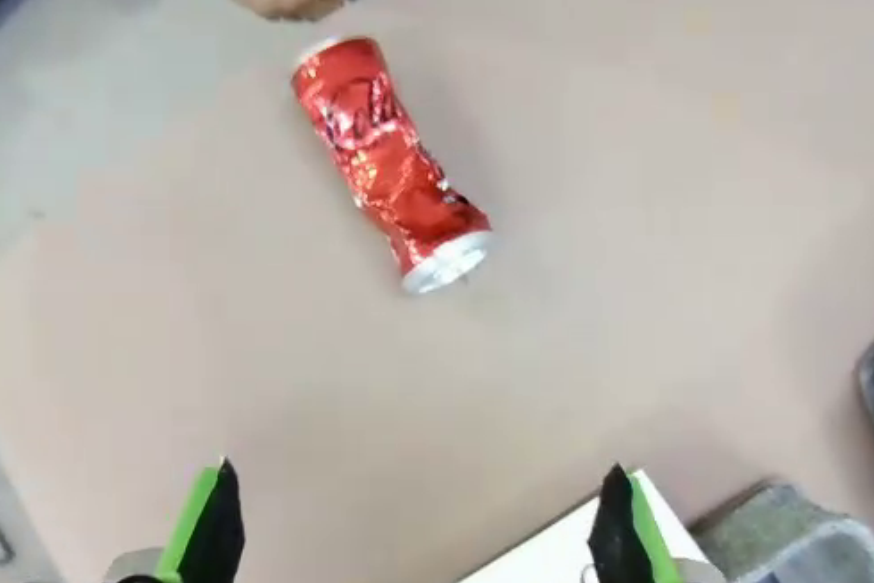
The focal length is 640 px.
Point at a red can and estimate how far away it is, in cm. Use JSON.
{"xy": [387, 161], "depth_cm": 28.7}
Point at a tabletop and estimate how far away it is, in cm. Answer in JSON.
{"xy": [655, 214], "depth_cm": 30.5}
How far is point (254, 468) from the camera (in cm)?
32.1
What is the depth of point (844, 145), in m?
0.291
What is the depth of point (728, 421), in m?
0.300
